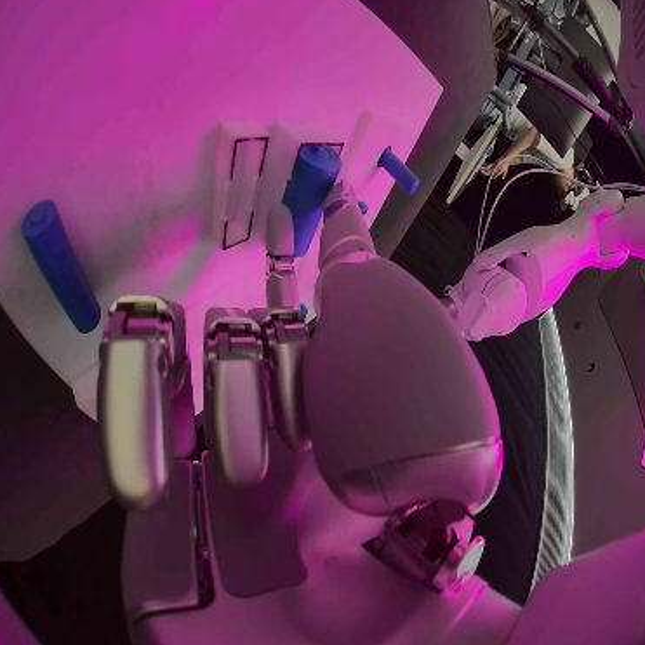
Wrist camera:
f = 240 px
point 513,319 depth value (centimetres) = 28.1
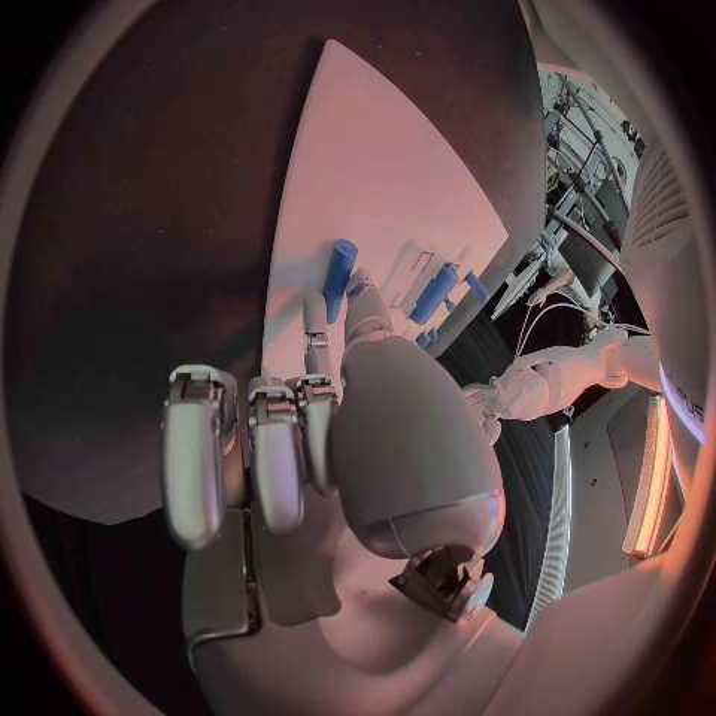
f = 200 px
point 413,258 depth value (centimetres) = 15.4
